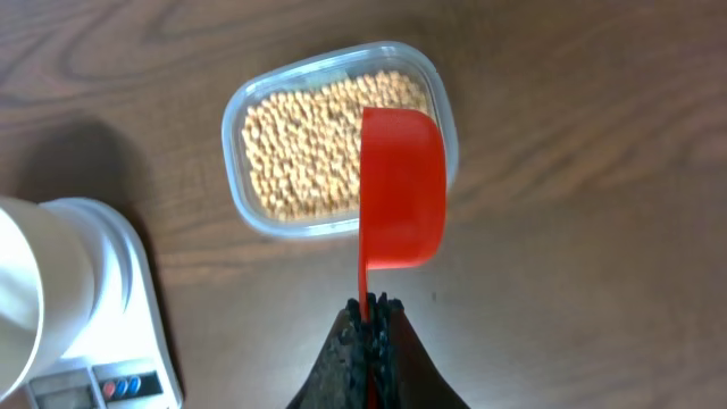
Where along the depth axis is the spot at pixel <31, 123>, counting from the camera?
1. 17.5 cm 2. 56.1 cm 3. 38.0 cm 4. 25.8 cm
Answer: 3
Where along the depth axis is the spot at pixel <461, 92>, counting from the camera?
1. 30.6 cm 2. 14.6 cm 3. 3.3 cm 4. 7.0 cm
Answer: 1
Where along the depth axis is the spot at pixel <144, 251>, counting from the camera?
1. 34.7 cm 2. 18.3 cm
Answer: 1
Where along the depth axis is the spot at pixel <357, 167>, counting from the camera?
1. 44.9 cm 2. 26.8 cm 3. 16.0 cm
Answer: 2
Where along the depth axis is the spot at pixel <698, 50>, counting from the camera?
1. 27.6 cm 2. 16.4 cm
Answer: 1
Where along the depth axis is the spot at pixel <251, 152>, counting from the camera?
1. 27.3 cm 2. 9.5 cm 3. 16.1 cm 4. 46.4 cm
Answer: 1
